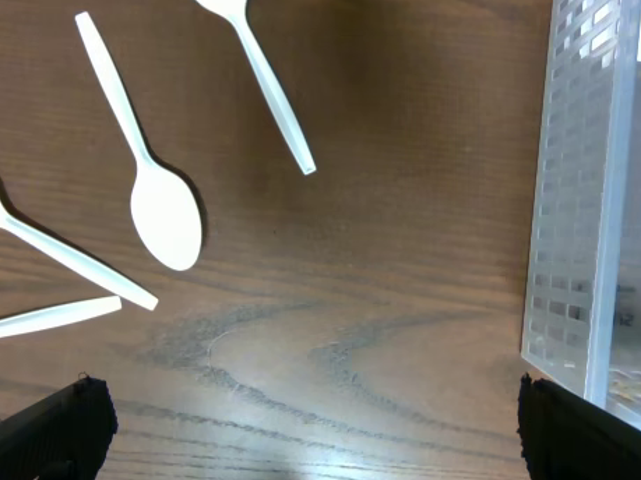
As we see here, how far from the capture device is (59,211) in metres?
0.272

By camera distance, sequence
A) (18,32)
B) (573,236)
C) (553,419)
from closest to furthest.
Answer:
(553,419) < (573,236) < (18,32)

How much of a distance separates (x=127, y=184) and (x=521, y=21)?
265 millimetres

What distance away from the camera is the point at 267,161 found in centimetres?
27.7

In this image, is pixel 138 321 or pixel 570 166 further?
pixel 138 321

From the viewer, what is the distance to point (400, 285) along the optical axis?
0.280m

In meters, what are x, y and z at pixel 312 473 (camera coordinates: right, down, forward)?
(-0.005, 0.144, 0.277)

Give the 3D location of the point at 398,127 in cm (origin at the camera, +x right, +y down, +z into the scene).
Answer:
(4.8, -6.9, 28.1)

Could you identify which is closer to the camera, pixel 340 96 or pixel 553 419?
pixel 553 419

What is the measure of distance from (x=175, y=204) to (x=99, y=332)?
9.1 centimetres

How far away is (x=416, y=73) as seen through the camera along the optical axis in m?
0.282

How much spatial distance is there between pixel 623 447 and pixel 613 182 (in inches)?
6.46

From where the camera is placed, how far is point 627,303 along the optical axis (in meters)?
0.284

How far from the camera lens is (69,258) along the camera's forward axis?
270 millimetres

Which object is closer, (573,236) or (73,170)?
(573,236)

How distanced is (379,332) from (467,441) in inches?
3.46

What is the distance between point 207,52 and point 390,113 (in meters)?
0.118

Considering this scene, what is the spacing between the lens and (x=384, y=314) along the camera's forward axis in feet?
0.917

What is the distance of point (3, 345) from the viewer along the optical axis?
26.9 cm

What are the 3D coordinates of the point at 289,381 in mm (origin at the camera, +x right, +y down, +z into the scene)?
(-19, 87, 277)

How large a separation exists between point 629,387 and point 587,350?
3.44 inches

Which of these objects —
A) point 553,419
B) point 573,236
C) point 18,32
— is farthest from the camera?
point 18,32

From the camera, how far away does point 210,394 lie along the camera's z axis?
0.901ft
